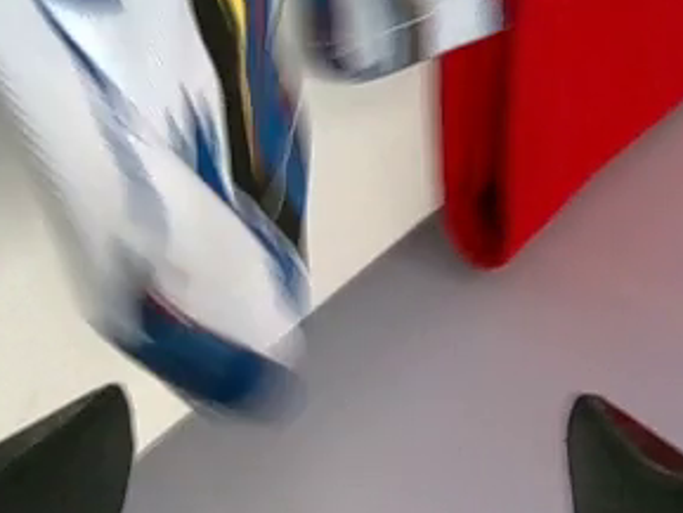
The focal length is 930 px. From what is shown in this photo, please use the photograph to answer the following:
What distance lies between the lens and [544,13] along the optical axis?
365 mm

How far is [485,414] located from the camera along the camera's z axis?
41.1cm

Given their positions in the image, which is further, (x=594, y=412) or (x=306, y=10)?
(x=306, y=10)

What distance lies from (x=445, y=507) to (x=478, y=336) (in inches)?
3.94

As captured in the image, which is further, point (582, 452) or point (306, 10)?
point (306, 10)

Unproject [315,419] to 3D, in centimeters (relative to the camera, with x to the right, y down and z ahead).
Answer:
(-1.1, 7.3, 41.3)

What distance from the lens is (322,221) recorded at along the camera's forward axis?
1.262ft

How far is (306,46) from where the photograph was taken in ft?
1.106

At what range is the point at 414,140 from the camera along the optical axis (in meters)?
0.414

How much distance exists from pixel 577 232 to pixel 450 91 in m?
0.153

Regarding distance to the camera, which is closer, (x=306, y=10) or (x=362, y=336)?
(x=306, y=10)

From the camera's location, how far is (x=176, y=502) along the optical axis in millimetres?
382

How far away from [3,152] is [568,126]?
0.256 meters

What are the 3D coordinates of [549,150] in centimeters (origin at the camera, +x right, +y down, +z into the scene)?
(9.5, -4.8, 42.2)

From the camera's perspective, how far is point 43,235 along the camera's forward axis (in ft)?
0.937

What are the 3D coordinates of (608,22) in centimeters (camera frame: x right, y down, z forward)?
(11.7, -10.2, 40.5)

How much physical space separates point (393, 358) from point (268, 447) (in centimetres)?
7.7

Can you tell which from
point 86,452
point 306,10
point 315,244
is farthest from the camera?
point 315,244

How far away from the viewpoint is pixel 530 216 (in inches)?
17.12

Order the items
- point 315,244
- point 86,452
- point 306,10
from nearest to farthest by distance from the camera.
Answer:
1. point 86,452
2. point 306,10
3. point 315,244

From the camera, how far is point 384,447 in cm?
40.0

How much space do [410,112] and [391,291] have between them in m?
0.095

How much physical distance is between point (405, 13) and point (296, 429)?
192mm
